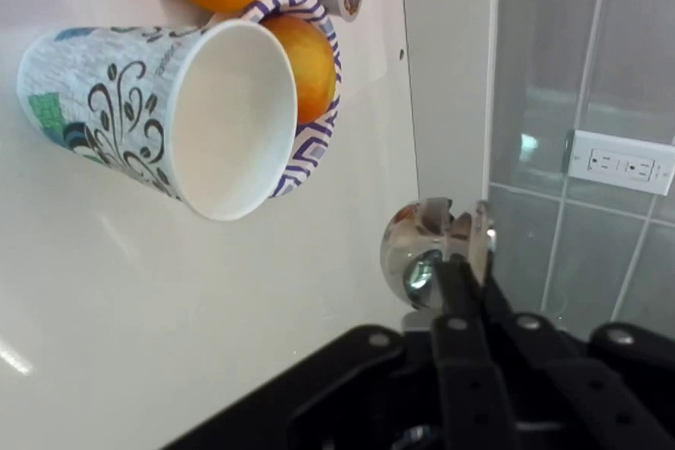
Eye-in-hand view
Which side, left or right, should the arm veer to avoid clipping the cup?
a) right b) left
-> a)
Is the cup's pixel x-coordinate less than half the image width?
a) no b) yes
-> b)
